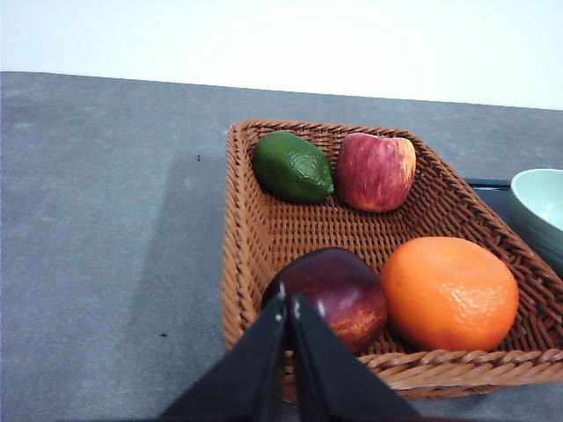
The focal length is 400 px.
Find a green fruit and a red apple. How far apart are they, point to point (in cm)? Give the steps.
Green fruit: pixel (292, 169), depth ≈ 34.7 cm
Red apple: pixel (376, 166), depth ≈ 33.5 cm
Offset in the image plane ≈ 7.0 cm
Depth offset = 34.7 - 33.5 = 1.2 cm
Distance = √(offset in the image plane² + depth offset²) = √(7.0² + 1.2²) = 7.1 cm
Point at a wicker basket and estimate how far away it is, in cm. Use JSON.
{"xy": [268, 230], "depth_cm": 33.1}
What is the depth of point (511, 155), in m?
0.570
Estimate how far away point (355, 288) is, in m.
0.205
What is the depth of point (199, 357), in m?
0.240
